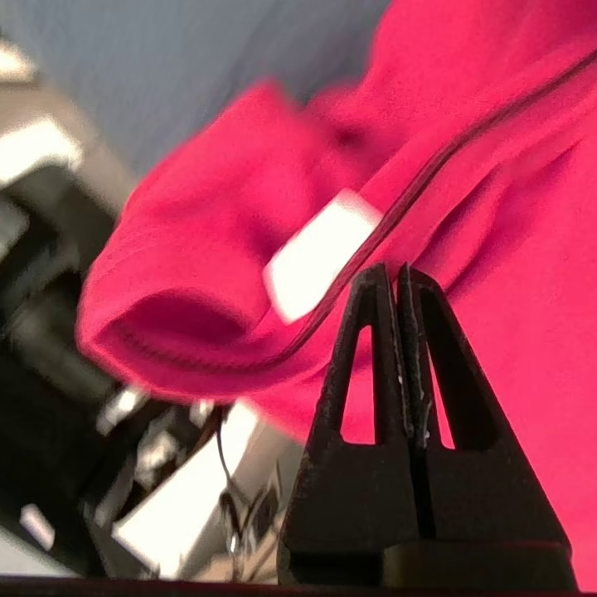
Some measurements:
I'd like to know the width of the small white label at column 319, row 257. Use mm. -> ~15 millimeters.
What depth would a depth sensor at the camera report for the small white label at column 319, row 257 in mm? -> ~136 millimeters.
Compute the real length of the small white label at column 319, row 257. Use mm. -> ~36 millimeters.
